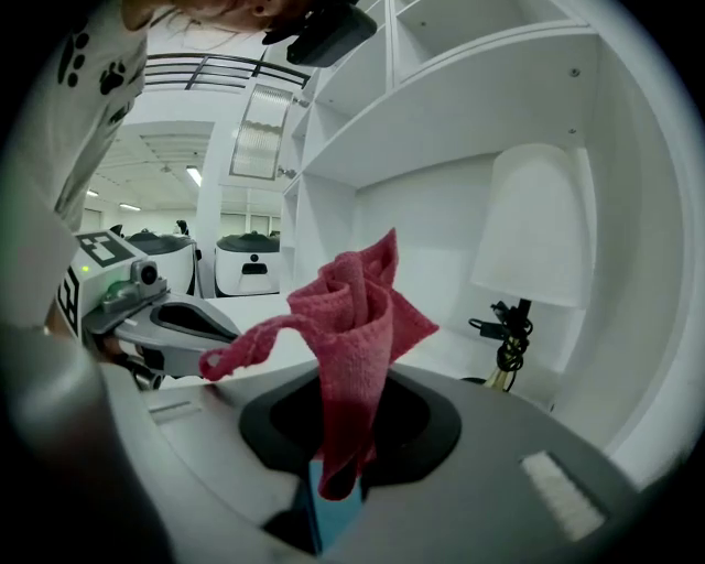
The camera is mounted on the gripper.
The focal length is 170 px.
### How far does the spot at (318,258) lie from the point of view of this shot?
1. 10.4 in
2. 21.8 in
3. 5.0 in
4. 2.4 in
2

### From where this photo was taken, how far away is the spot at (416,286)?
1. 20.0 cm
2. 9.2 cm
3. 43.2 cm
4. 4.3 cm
3

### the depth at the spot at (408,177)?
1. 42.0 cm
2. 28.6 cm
1

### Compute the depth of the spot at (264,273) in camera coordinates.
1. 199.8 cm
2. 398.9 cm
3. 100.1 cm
3

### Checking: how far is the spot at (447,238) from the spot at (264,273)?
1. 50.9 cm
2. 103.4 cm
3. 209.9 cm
2

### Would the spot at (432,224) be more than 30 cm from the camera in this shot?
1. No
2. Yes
2

